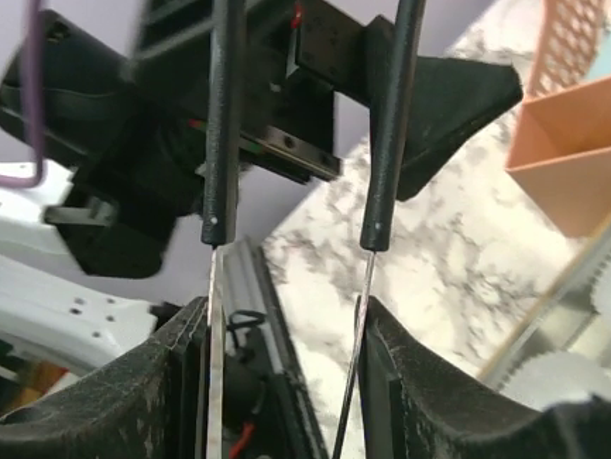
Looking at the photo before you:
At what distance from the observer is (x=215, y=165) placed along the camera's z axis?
0.119m

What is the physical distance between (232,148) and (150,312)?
42.3 centimetres

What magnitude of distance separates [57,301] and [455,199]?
37.4 cm

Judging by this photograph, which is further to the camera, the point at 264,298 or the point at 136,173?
the point at 264,298

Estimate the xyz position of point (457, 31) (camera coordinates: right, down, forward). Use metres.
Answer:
(0.203, -0.263, 0.734)

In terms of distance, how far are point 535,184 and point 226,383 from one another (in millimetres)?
339

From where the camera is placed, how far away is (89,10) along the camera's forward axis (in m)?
0.625

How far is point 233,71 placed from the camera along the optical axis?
0.120m

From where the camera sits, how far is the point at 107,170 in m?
0.297

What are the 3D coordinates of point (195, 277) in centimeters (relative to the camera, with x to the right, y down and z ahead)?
(-16.6, 7.3, 83.9)

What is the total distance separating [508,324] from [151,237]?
0.873ft

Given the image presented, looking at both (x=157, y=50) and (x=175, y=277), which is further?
(x=175, y=277)

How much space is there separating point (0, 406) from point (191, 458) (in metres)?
2.702

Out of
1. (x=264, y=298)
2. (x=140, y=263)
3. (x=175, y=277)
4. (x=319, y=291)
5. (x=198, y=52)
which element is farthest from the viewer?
(x=175, y=277)

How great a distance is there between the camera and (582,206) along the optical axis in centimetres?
37.7

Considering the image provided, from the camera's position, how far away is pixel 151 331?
0.501 metres

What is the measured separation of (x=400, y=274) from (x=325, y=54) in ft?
1.021

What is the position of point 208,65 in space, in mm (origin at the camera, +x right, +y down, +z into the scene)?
(-33, -55, 186)

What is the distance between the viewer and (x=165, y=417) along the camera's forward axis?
0.279ft

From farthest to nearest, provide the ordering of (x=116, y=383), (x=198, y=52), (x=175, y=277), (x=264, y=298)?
1. (x=175, y=277)
2. (x=264, y=298)
3. (x=198, y=52)
4. (x=116, y=383)

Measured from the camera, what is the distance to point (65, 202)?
0.341 m

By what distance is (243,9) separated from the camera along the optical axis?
0.124 m

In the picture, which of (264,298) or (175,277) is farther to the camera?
(175,277)
